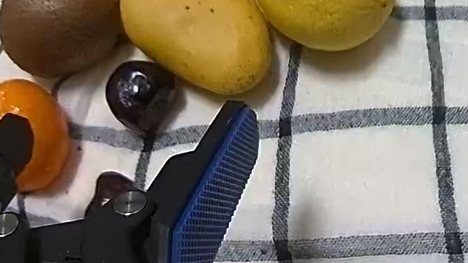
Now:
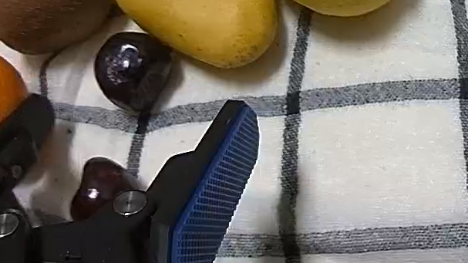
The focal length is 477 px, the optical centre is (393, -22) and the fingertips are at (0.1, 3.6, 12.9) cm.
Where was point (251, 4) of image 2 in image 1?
[249, 38]
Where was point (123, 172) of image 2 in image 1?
[134, 185]
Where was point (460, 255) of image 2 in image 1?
[432, 261]
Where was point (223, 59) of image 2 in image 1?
[224, 86]
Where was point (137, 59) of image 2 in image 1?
[146, 85]
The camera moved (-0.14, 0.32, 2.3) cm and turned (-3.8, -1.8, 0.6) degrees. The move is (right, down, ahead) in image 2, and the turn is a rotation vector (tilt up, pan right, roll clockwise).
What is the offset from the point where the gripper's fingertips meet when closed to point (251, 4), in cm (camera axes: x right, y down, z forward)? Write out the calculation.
Same point in image 1: (249, 38)
Lens distortion: too large to triangulate
Depth ~ 16.1 cm
Right of the camera = (x - centre x) * depth / focal length = (251 - 393) * 16.1 / 477 = -4.8 cm
Down from the camera = (y - centre y) * depth / focal length = (4 - (-22)) * 16.1 / 477 = 0.9 cm
Offset = (right, down, depth) - fingertips = (-4.8, 0.9, 16.1) - (0.1, 3.6, 12.9) = (-4.9, -2.7, 3.2) cm
Would closing now pinch that exact spot? no
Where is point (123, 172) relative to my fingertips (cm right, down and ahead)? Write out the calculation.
Same point in image 1: (134, 185)
Lens distortion: significant, but it mostly cancels in the depth
Corrected for the turn = (134, 185) rotated by (3.8, 1.8, -0.6) degrees = (161, 148)
Parallax in x = 161 - 123 = 38 px
Pixels from centre = 161 - 393 = -232 px
Depth = (focal length * move right - pixels from centre * move ahead) / parallax = (477 * (-0.14) - (-232) * 2.3) / 38 = (-66.78 - (-533.6)) / 38 = 466.82 / 38 = 12.3 cm
Right of the camera ~ -8.5 cm
Down from the camera ~ 6.1 cm
Offset = (right, down, depth) - fingertips = (-8.5, 6.1, 12.3) - (0.1, 3.6, 12.9) = (-8.6, 2.5, -0.6) cm
Would closing now pinch that exact spot? no
